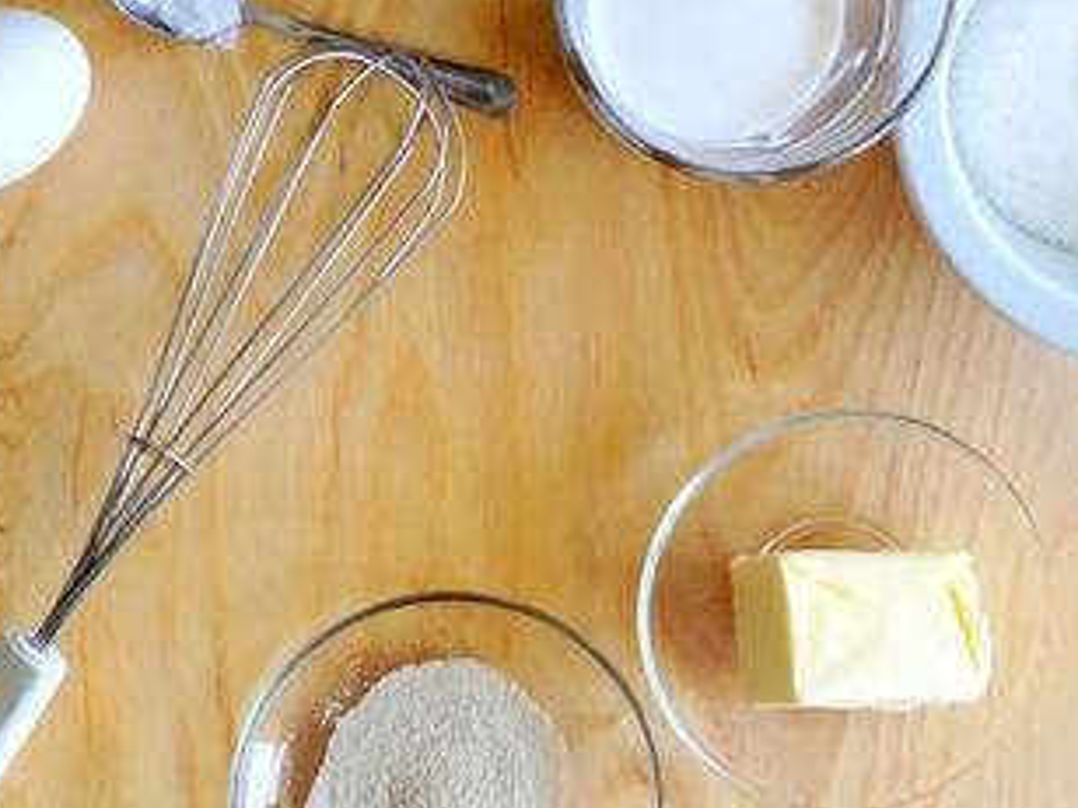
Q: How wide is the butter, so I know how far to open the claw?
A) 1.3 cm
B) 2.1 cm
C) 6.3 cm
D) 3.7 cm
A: D
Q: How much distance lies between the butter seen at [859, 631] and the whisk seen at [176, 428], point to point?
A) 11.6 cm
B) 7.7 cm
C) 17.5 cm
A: C
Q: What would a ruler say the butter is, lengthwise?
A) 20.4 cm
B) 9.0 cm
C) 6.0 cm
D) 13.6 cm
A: C
